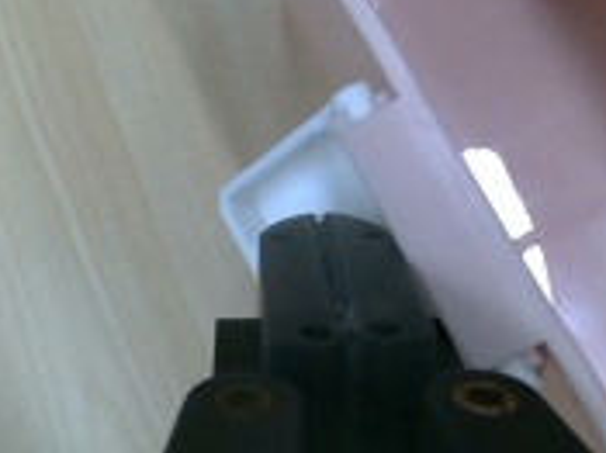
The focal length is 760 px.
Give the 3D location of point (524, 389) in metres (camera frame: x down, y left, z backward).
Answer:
(0.016, -0.022, -0.077)

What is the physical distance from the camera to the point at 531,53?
8.26 inches

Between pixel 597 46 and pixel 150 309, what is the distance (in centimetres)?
14.5

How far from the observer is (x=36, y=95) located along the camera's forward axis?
0.232m

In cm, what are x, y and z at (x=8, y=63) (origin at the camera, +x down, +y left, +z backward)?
(-5.2, 9.4, -23.4)

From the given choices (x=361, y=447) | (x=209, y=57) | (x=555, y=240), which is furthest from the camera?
(x=209, y=57)

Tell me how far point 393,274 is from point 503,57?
0.134 meters

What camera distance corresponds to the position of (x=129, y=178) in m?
0.225

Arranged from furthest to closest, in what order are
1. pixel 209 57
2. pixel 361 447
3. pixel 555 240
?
1. pixel 209 57
2. pixel 555 240
3. pixel 361 447

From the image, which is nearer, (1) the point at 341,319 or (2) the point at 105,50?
(1) the point at 341,319

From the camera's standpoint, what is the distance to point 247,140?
0.723 ft

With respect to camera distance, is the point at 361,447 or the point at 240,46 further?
the point at 240,46

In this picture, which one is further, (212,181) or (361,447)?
(212,181)

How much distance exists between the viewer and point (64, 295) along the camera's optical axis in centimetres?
22.4

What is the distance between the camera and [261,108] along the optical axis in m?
0.220

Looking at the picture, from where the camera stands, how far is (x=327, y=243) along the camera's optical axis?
11.5 centimetres

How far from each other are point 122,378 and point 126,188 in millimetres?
57

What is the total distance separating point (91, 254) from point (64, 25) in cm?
7.3

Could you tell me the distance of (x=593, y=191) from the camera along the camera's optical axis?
20.5 cm

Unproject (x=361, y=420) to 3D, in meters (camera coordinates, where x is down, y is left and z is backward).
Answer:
(0.021, -0.006, -0.084)

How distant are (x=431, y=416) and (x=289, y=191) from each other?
0.072 metres

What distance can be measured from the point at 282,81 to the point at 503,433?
164 mm

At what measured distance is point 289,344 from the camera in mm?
83
